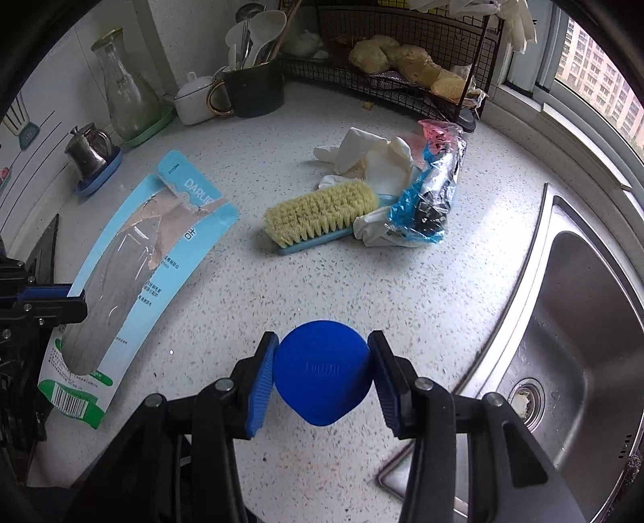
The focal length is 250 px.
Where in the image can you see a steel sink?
(580, 322)

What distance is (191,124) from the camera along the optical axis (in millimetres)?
333

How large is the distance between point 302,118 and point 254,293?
0.270 metres

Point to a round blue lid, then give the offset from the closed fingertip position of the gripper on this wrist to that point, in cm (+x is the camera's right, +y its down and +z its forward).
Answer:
(322, 376), offset (-0.2, 0.8, -3.0)

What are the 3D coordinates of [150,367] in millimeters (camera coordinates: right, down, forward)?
(-160, 85, 168)

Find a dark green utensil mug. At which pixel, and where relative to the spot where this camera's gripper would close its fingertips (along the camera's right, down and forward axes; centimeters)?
(254, 89), offset (-10.5, -30.7, 13.7)

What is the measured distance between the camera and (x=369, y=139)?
200 millimetres

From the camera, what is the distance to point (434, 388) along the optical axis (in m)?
0.071

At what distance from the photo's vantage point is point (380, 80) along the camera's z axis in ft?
0.861

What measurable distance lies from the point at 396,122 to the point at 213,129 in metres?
0.287

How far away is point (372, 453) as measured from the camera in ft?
0.438

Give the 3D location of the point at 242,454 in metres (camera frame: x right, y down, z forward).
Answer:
(-0.062, 0.135, 0.137)

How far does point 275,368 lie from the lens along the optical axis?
0.099 meters

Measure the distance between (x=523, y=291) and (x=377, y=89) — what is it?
0.335m

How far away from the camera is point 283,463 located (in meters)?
0.134

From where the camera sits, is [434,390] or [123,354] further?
[123,354]

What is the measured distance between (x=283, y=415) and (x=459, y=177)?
297 mm

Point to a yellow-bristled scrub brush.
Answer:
(322, 213)

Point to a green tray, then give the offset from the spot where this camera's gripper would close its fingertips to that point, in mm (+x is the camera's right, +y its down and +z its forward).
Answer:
(151, 131), offset (-342, -317, 193)

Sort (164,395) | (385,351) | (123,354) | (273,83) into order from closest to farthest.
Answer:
1. (385,351)
2. (123,354)
3. (164,395)
4. (273,83)

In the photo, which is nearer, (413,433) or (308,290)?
(413,433)

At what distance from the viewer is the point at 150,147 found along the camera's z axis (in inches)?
12.76
